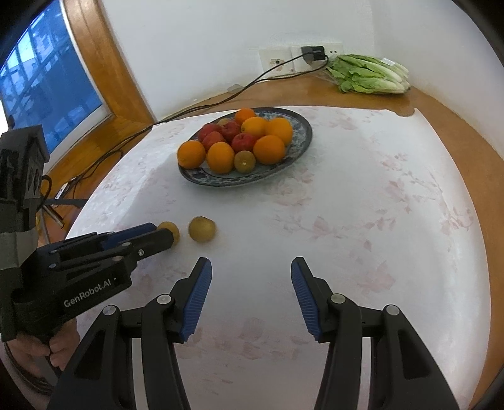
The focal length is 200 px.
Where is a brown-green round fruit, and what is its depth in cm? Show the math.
Pixel: (202, 228)
Opposite edges: (197, 241), (207, 218)
Apparent size = √((207 - 197)² + (241 - 218)²) = 25 px
True size ≈ 2.2 cm
Depth = focal length · true size / apparent size = 200 · 2.2 / 25 = 17.6 cm
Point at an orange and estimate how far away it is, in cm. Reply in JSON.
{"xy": [191, 151], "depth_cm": 21.0}
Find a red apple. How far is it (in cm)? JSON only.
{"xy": [207, 128], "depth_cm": 24.3}
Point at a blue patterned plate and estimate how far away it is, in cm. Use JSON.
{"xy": [202, 175], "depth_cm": 22.0}
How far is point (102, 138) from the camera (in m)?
0.42
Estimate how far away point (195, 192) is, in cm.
21.8
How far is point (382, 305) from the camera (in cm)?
10.5
